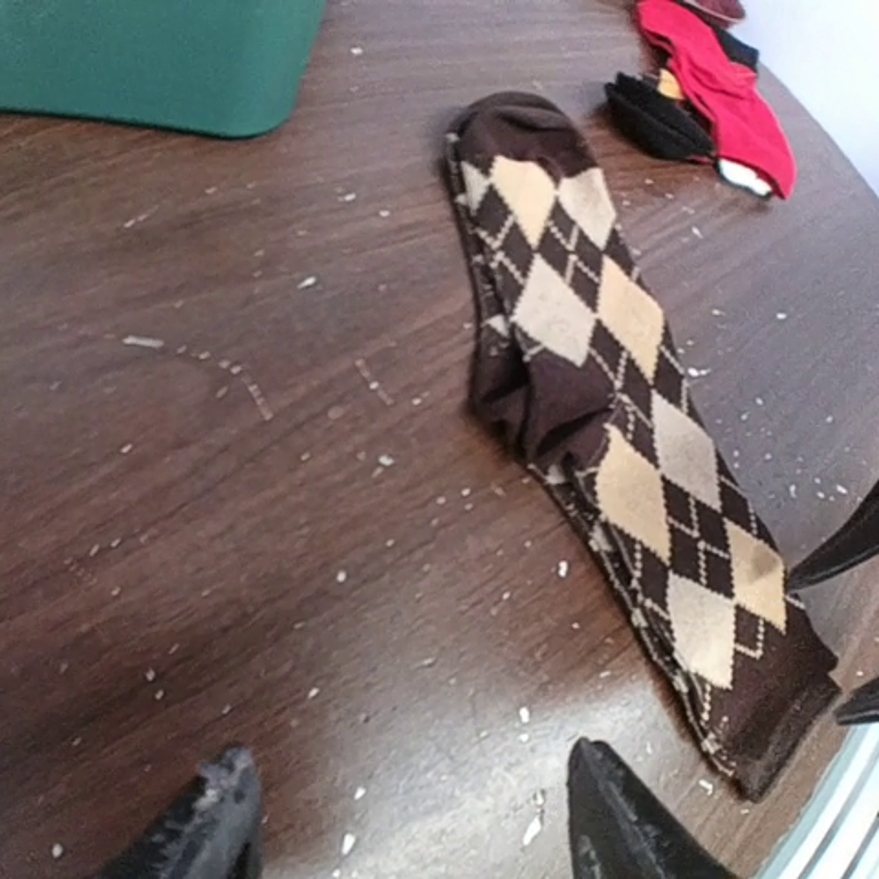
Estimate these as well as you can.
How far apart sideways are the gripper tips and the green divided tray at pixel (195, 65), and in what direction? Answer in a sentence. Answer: I'd say 3.2 in to the left.
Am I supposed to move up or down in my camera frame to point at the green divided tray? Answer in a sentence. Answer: Shift up.
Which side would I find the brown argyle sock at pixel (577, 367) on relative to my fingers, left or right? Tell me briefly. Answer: Right, as far as I can tell.
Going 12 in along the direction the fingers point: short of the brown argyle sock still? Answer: No
